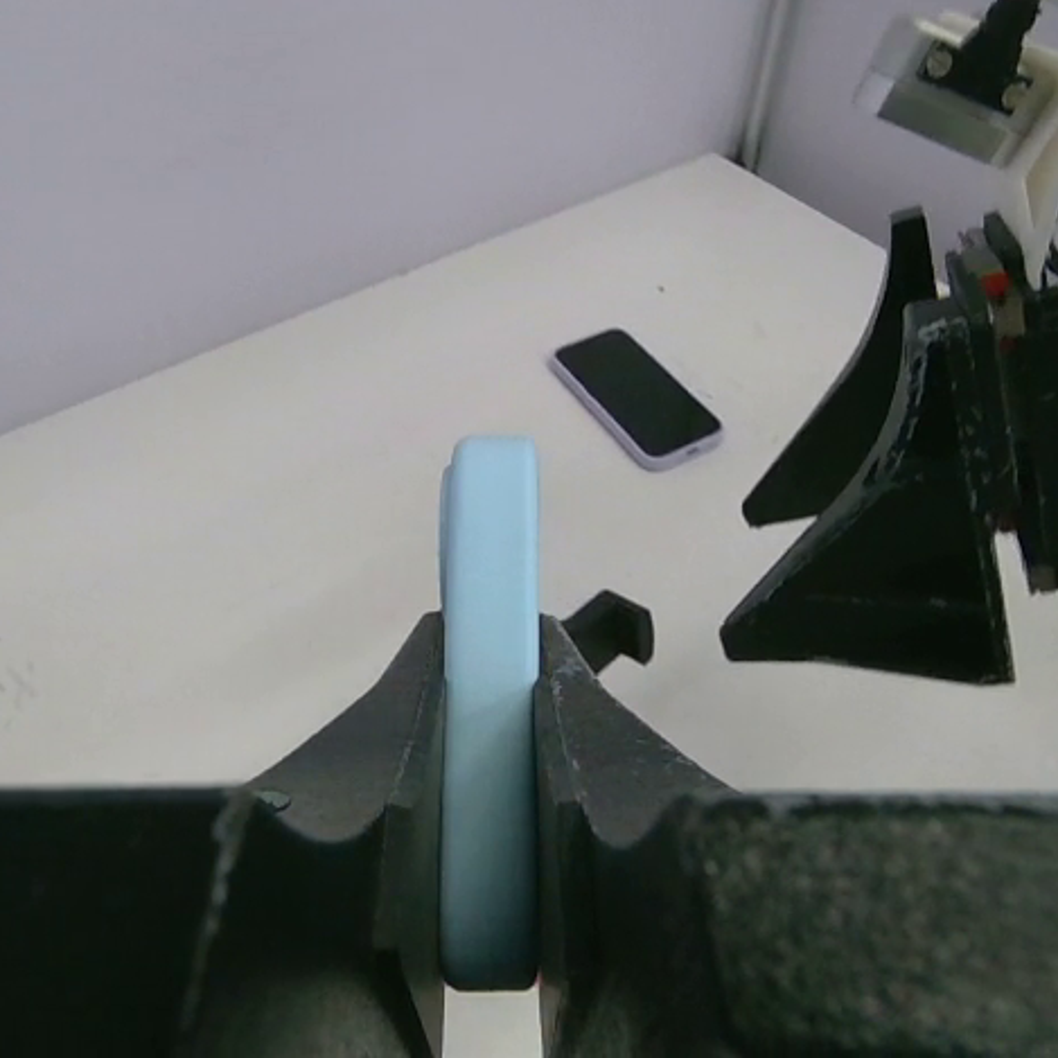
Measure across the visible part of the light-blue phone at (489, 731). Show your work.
Physical span ≈ 7.0 cm
Opposite edges: (489, 438), (489, 986)
Span in pixels = 986 − 438 = 548 px
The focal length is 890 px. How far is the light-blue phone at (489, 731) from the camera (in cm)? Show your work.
Depth = focal length × physical span / span in pixels = 890 × 7.0 / 548 = 11.4 cm
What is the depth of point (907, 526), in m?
0.232
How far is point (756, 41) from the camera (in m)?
0.895
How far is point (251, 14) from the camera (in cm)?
58.8
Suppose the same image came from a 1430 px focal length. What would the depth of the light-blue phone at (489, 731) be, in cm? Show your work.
Depth = focal length × physical span / span in pixels = 1430 × 7.0 / 548 = 18.3 cm
